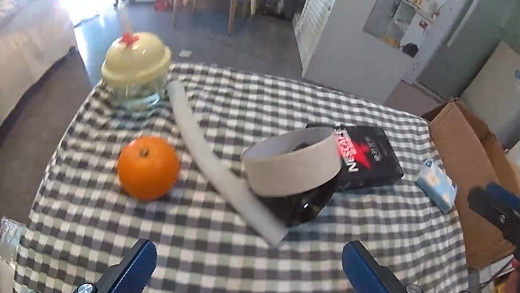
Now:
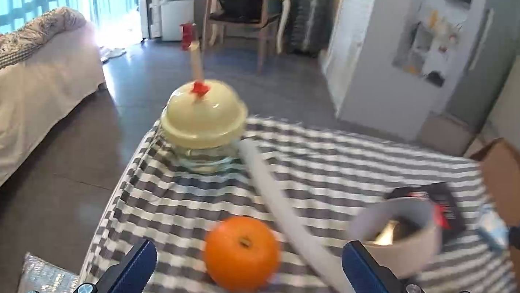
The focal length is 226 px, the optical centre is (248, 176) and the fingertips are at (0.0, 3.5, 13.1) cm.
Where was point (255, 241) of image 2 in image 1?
[152, 151]
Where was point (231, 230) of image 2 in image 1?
[136, 144]
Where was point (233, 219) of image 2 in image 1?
[144, 139]
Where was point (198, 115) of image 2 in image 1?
[126, 59]
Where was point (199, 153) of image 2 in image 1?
[133, 94]
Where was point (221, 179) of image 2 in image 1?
[148, 113]
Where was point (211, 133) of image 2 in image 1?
[136, 73]
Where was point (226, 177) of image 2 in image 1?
[152, 112]
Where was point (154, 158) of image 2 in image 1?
[97, 100]
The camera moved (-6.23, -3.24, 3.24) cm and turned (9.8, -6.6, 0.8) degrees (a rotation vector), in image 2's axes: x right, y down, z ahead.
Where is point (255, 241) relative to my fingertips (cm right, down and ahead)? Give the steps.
Same point in image 1: (152, 151)
Lens distortion: too large to triangulate
Depth ≈ 14.7 cm
Right of the camera = (x - centre x) * depth / focal length = (255 - 248) * 14.7 / 226 = 0.5 cm
Down from the camera = (y - centre y) * depth / focal length = (241 - 176) * 14.7 / 226 = 4.2 cm
From the fingertips = (right, down, depth) - fingertips = (0.5, 4.2, 14.7) - (0.0, 3.5, 13.1) = (0.5, 0.7, 1.6) cm
Would closing now pinch that exact spot? maybe
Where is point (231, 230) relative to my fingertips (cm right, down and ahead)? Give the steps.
Same point in image 1: (136, 144)
Lens distortion: too large to triangulate
Depth ≈ 15.1 cm
Right of the camera = (x - centre x) * depth / focal length = (231 - 248) * 15.1 / 226 = -1.1 cm
Down from the camera = (y - centre y) * depth / focal length = (230 - 176) * 15.1 / 226 = 3.6 cm
From the fingertips = (right, down, depth) - fingertips = (-1.1, 3.6, 15.1) - (0.0, 3.5, 13.1) = (-1.1, 0.1, 2.0) cm
Would closing now pinch that exact spot? no
